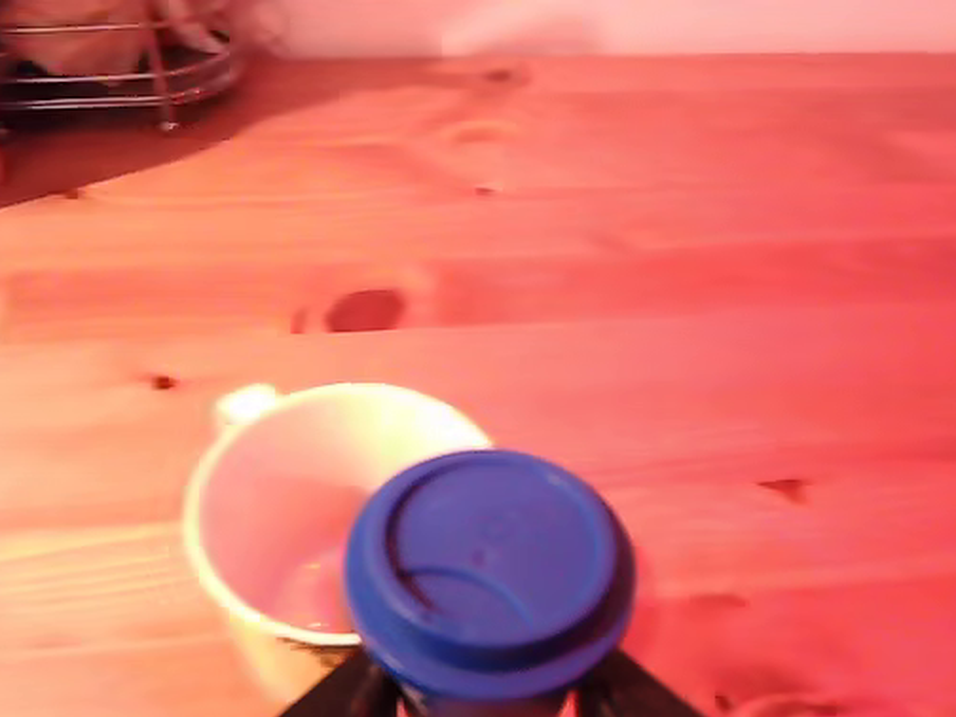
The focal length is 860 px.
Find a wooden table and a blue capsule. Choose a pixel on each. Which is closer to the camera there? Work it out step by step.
Wooden table: pixel (824, 283), depth ≈ 40.3 cm
Blue capsule: pixel (492, 581), depth ≈ 9.5 cm
Comparison: 9.5 < 40.3
Answer: blue capsule
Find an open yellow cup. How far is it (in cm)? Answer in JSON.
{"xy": [291, 522], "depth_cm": 27.2}
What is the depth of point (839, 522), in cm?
32.0
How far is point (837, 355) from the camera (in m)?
0.374
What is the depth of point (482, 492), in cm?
10.3
